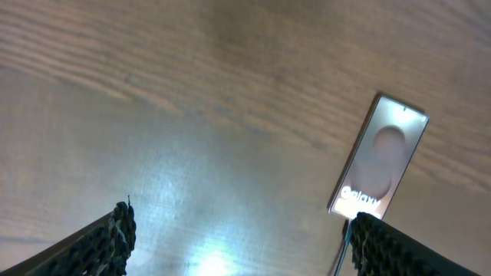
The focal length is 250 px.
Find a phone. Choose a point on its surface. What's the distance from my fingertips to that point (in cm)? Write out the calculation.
Where the fingertips would meet: at (244, 226), depth ≈ 9.5 cm
Phone: at (396, 121), depth ≈ 31.4 cm
Ahead = object depth − fingertip depth = 31.4 − 9.5 = 21.9 cm
Right of the fingertips ≈ 18.9 cm
Down from the fingertips ≈ -5.5 cm
Straight-line distance = √(ahead² + right² + down²) = √(21.9² + 18.9² + (-5.5)²) = 29.4 cm
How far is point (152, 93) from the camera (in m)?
0.283
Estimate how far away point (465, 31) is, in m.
0.318
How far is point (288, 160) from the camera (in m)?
0.314
